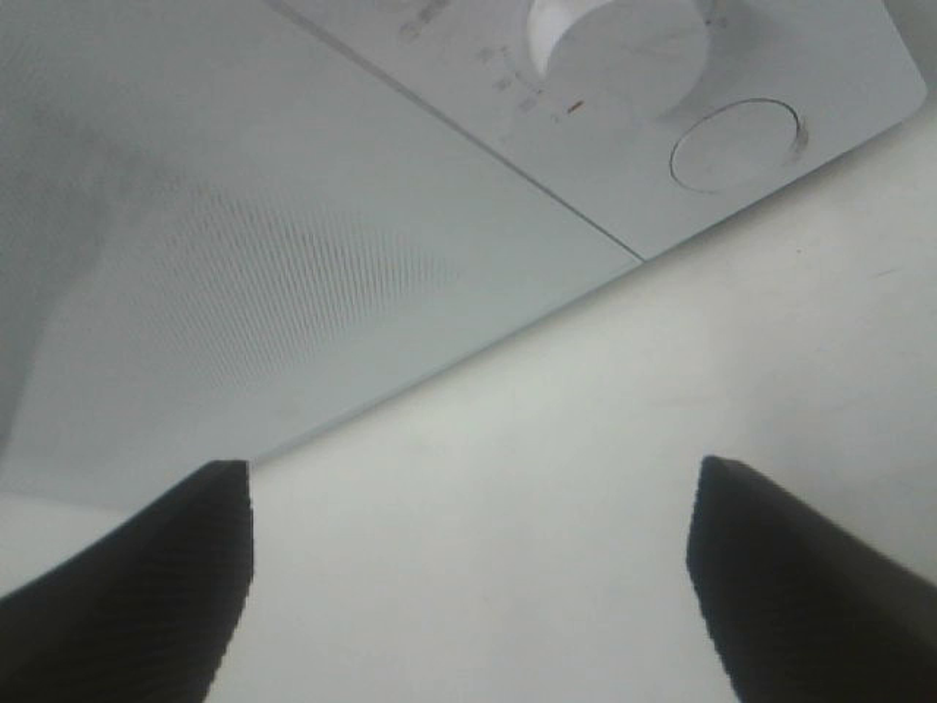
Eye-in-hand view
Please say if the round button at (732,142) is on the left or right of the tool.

Right

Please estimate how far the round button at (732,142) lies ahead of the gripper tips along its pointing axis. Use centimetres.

Roughly 10 cm

